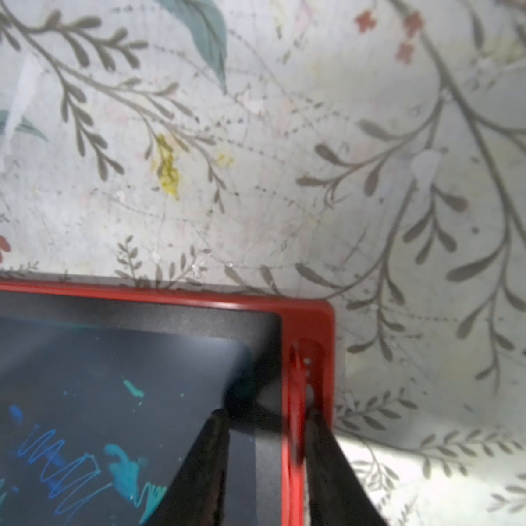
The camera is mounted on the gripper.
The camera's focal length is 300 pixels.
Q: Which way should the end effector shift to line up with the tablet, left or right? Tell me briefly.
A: Left, that's it.
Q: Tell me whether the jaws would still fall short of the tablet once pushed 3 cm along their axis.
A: no
